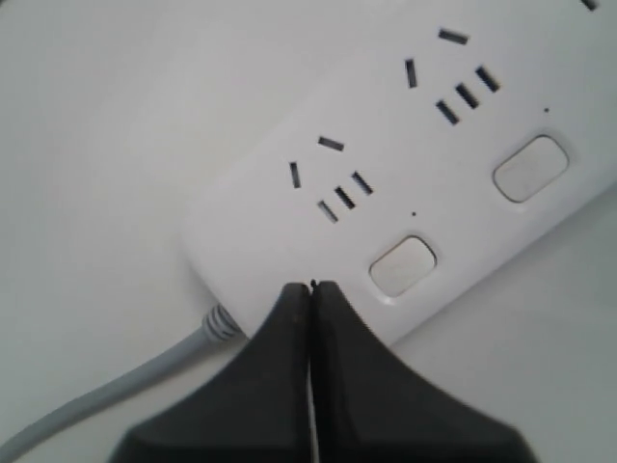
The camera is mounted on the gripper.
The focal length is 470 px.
The lateral move that lines the hand up with the end switch @ (403, 266) is 24 millimetres to the right.
The forward offset of the end switch @ (403, 266) from the gripper's fingertips along the tool axis is 13 millimetres.
Judging by the wrist camera, the tool tip reaches alignment with the end switch @ (403, 266) by moving up.
